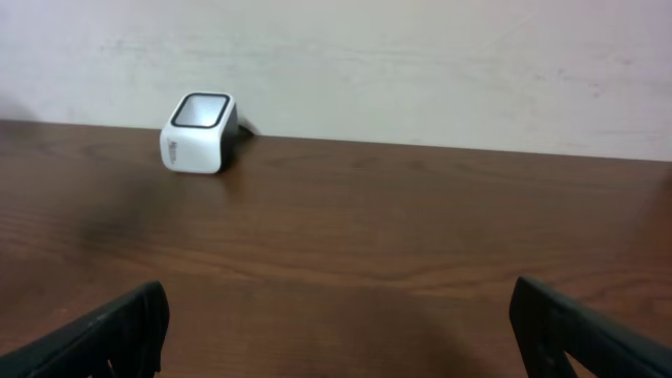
point (231, 310) depth estimate ... 286 millimeters.
depth at point (113, 47) ... 555 millimeters.
distant one of point (311, 280), point (423, 39) ... Point (423, 39).
more remote of point (45, 61) and point (407, 194) ... Point (45, 61).
point (109, 348) depth from viewpoint ... 71 millimeters.
Euclidean distance point (407, 194) to point (109, 348) ... 412 millimeters.
